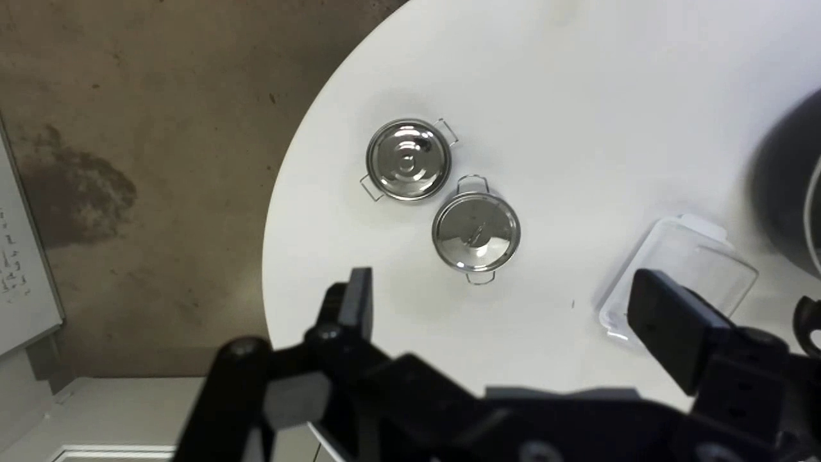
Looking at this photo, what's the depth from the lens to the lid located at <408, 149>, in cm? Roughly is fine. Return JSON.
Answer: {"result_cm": 55}
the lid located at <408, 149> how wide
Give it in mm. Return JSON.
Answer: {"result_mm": 101}
